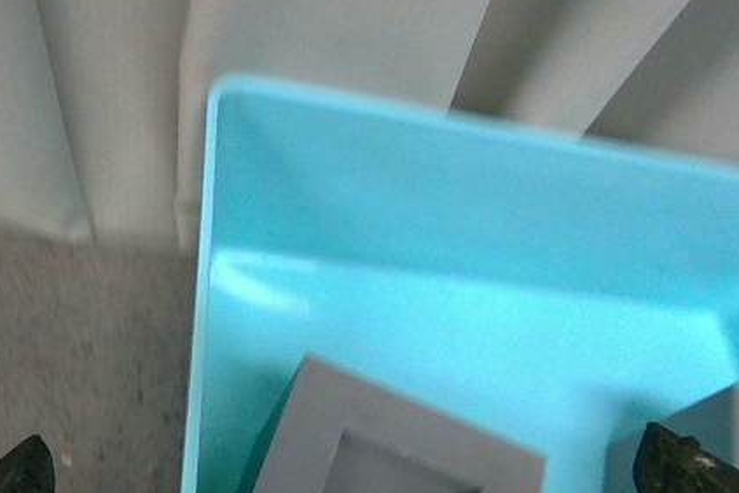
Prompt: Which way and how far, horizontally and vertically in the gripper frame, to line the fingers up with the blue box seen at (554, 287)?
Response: 146 mm to the right / 103 mm down.

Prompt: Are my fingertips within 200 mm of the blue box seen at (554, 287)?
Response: No.

